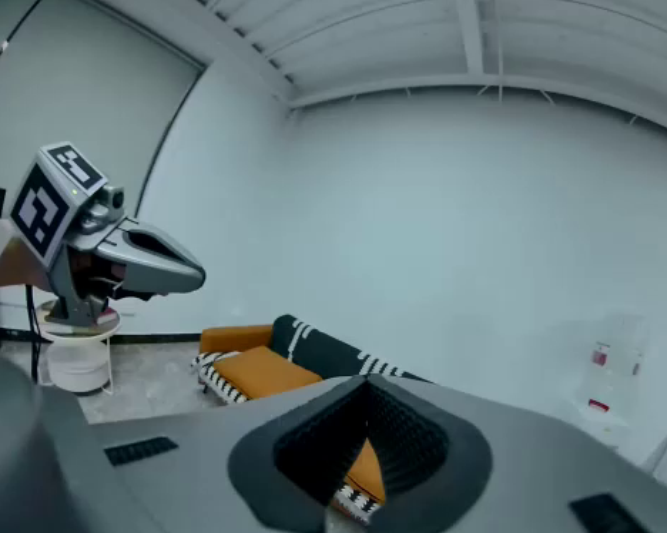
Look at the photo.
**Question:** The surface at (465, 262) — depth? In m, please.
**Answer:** about 1.05 m

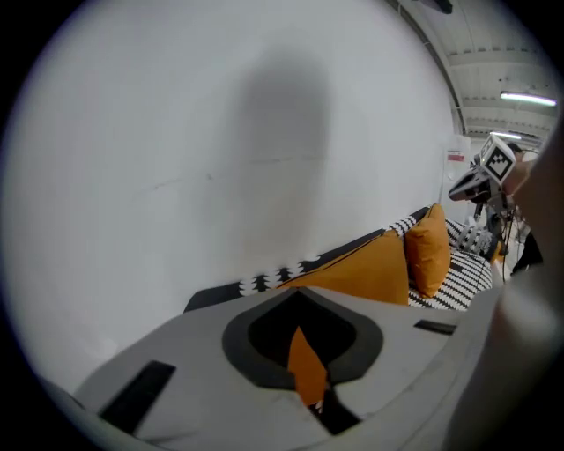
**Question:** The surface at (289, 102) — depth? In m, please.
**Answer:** about 0.23 m

